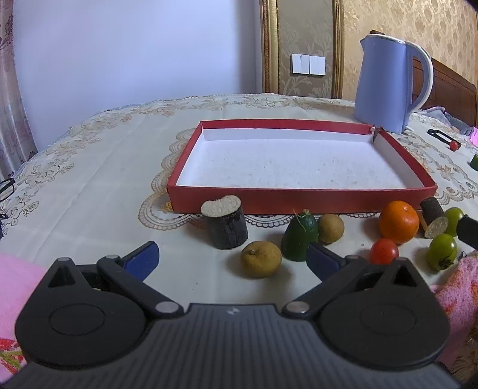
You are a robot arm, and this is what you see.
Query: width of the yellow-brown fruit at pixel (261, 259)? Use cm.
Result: I'd say 2.9 cm.
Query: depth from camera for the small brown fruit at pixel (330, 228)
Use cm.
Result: 17.0 cm.
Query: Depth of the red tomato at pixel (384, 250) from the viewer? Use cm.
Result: About 14.1 cm from the camera.
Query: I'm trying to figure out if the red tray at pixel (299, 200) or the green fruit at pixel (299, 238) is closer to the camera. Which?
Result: It's the green fruit.
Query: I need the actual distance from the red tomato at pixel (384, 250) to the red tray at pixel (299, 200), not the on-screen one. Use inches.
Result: Roughly 3.6 in in a straight line.
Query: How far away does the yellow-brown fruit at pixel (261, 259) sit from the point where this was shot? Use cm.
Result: Its depth is about 14.5 cm.
